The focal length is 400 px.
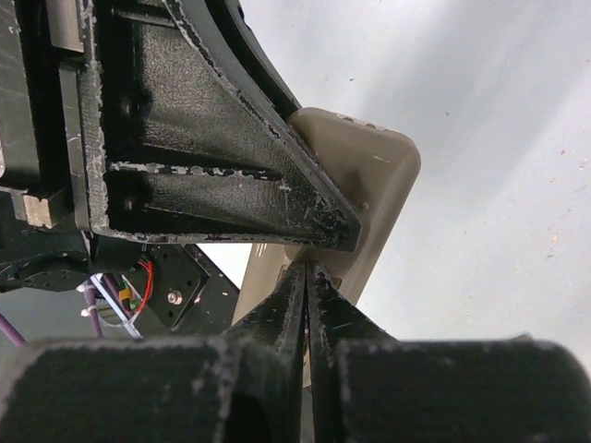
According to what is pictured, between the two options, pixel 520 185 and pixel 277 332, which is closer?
pixel 277 332

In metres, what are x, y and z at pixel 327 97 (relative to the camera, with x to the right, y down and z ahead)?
(0.026, -0.102, 0.326)

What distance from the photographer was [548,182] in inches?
9.80

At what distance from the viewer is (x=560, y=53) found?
24.8 cm

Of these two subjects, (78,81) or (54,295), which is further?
(54,295)

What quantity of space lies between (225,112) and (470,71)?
0.745 feet

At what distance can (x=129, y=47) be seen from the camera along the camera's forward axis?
0.345 feet

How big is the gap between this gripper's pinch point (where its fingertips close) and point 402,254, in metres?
0.163

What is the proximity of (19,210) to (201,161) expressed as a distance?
5.0 cm

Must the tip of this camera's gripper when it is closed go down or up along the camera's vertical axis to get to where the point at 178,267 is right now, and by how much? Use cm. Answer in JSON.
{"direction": "down", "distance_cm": 2.7}

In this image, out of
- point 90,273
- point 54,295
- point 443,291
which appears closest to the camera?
point 443,291

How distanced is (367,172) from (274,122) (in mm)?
35

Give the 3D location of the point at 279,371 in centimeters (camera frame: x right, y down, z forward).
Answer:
(-0.2, 1.6, 4.3)

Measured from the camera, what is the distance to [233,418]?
30 millimetres

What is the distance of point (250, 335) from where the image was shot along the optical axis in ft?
0.257

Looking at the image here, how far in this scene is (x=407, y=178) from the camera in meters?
0.131

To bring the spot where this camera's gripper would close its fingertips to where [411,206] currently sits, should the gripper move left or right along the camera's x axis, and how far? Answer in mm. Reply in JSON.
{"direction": "right", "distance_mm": 82}

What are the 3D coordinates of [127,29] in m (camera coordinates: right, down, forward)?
(-0.043, -0.049, 0.103)

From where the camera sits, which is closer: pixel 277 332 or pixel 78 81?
pixel 277 332

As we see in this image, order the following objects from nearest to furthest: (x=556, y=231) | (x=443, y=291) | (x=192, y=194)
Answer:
(x=192, y=194), (x=556, y=231), (x=443, y=291)

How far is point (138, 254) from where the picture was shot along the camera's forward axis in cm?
39.4

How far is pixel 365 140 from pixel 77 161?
0.277ft

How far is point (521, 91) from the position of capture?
0.258m

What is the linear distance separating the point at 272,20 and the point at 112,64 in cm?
29.0

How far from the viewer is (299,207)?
4.96 inches

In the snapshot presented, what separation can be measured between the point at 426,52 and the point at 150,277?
319mm

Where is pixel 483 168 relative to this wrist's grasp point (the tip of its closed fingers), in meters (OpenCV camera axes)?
(0.125, -0.054, 0.119)
